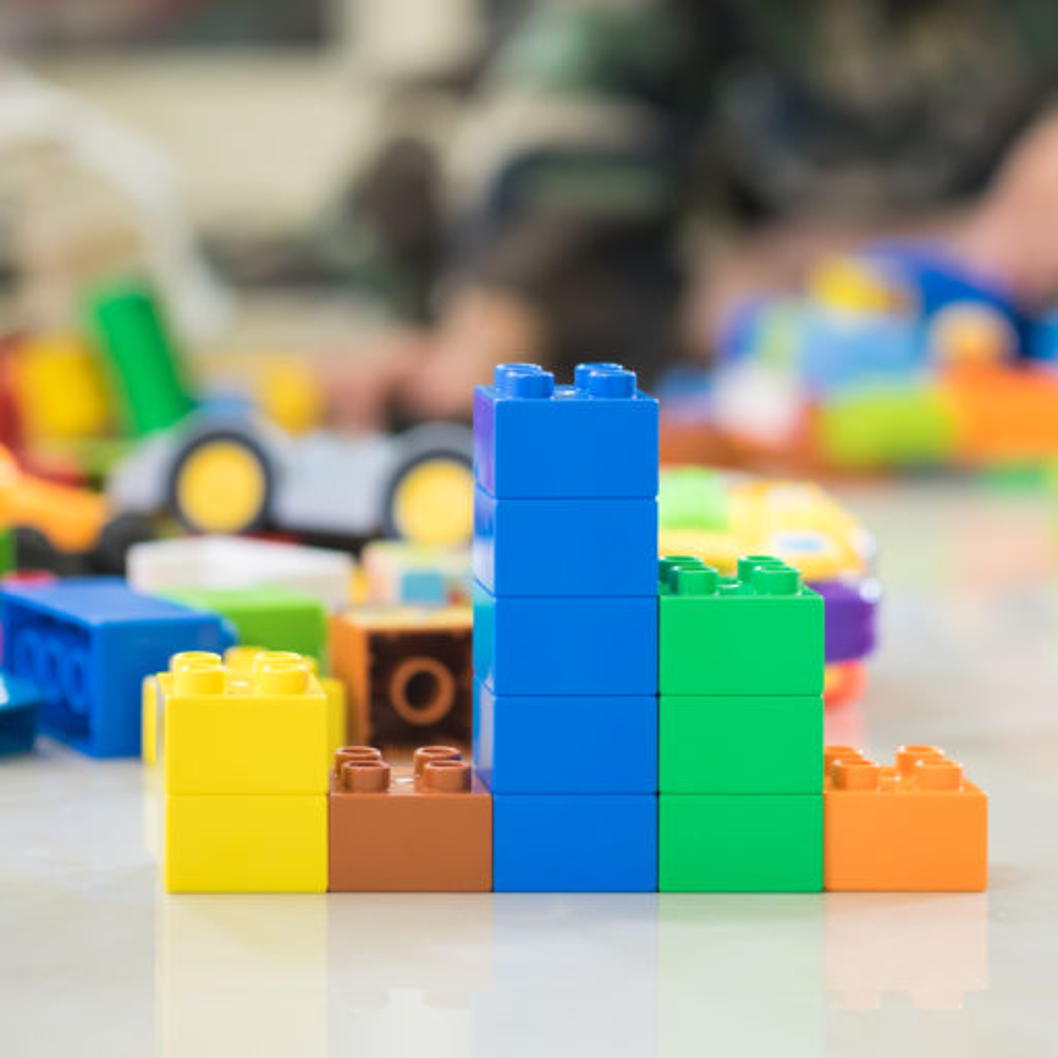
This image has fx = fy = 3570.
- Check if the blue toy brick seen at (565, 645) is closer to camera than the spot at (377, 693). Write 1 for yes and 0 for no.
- 1
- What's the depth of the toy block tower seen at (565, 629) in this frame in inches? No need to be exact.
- 27 in
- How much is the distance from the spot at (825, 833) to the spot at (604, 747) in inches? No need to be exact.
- 2 in
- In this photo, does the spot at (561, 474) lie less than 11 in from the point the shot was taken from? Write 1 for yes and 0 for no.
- 0
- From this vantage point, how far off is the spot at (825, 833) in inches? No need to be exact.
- 27 in
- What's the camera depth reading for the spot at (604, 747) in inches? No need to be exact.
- 27 in
